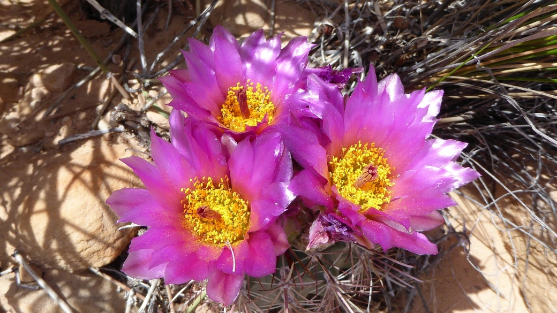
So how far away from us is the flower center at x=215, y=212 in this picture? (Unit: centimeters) The flower center at x=215, y=212 has a depth from the camera of 12.4 cm.
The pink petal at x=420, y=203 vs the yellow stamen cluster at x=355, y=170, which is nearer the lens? Between the yellow stamen cluster at x=355, y=170 and the pink petal at x=420, y=203, the nearer to the camera turns out to be the pink petal.
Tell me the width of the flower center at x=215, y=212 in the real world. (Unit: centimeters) A grasp on the flower center at x=215, y=212 requires a jaw opening of about 2.2 cm.
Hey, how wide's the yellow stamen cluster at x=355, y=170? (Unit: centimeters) Side to side, the width of the yellow stamen cluster at x=355, y=170 is about 2.0 cm.
